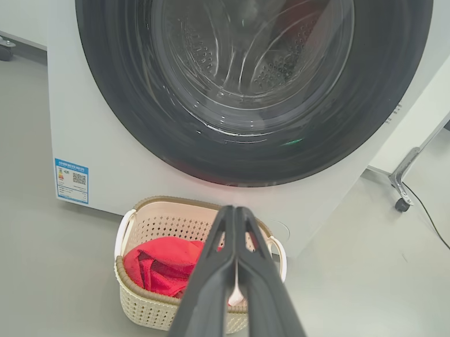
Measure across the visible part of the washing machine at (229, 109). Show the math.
Real span ≈ 54.6 cm
Opposite edges: (50, 109), (398, 109)
Span in the image = 398 - 50 = 348 px
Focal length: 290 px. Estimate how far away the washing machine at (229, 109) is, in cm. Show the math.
Depth = focal length × real span / span in the image = 290 × 54.6 / 348 = 45.5 cm
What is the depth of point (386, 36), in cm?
36.3
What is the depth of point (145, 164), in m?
0.525
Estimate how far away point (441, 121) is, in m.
1.053
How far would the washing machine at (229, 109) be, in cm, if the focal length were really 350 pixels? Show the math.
Depth = focal length × real span / span in the image = 350 × 54.6 / 348 = 54.9 cm
